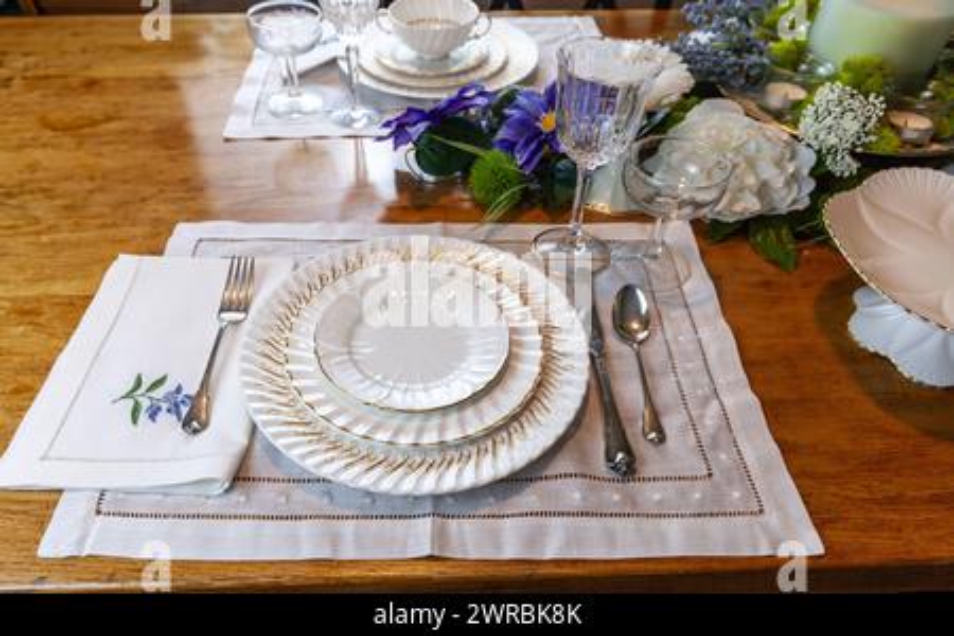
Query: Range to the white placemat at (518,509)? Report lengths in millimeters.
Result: 684
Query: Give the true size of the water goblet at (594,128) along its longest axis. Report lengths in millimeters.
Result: 179
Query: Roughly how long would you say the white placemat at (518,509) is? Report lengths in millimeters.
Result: 473
